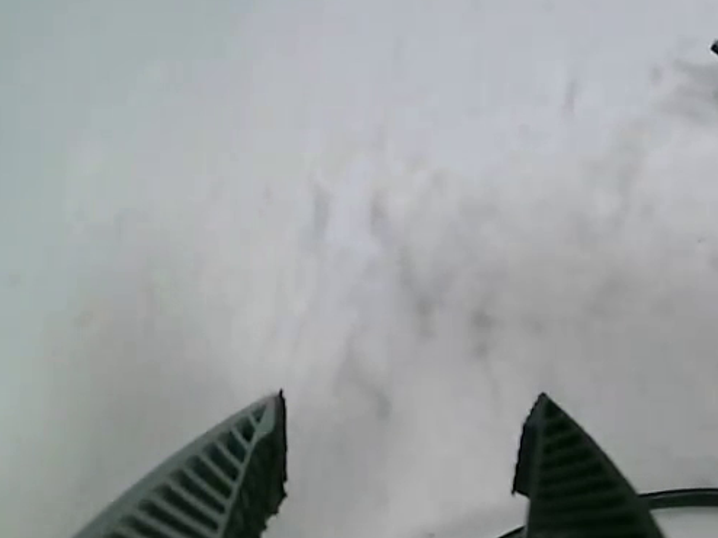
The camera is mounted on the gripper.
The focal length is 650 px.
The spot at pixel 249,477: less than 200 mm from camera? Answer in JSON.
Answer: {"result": true}
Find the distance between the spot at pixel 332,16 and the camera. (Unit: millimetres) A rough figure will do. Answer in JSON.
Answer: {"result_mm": 274}
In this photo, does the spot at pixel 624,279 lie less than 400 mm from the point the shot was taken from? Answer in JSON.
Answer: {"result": true}
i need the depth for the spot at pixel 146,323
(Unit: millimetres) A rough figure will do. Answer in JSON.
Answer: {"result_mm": 226}
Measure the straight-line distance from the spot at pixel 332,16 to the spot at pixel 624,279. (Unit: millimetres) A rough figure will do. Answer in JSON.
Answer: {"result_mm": 159}
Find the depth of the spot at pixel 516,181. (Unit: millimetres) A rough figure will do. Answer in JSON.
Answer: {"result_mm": 219}
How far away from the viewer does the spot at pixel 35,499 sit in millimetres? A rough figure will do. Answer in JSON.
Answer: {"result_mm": 204}
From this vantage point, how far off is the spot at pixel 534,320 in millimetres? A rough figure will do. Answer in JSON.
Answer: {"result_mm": 197}
